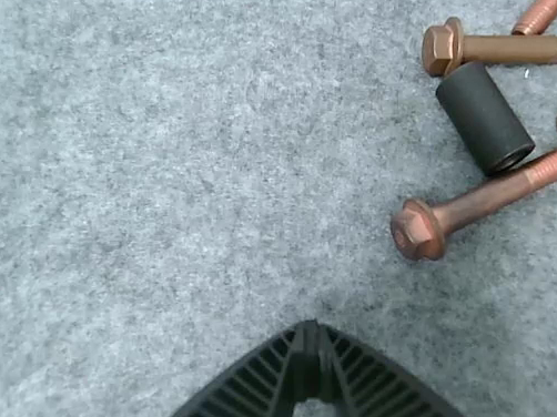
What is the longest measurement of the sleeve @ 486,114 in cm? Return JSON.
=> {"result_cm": 3.6}
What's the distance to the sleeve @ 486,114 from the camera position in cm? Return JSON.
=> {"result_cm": 15.9}
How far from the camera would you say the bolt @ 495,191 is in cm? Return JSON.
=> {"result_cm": 15.8}
